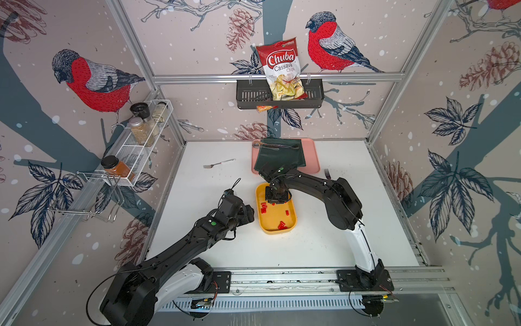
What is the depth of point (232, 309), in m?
0.706
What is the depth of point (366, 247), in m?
0.616
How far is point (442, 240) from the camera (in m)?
0.775
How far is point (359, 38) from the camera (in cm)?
85.1
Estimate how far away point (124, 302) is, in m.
0.417
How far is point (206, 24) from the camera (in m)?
0.803
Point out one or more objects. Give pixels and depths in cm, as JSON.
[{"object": "aluminium frame crossbar", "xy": [158, 78], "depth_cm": 94.3}, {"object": "silver lid spice jar", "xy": [141, 130], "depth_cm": 72.7}, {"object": "orange spice jar black lid", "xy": [111, 164], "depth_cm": 59.6}, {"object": "white wire spice rack", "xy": [122, 168], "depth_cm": 64.7}, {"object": "black wire hanging basket", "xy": [249, 96], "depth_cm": 108.1}, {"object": "silver metal fork", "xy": [210, 166], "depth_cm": 110.3}]
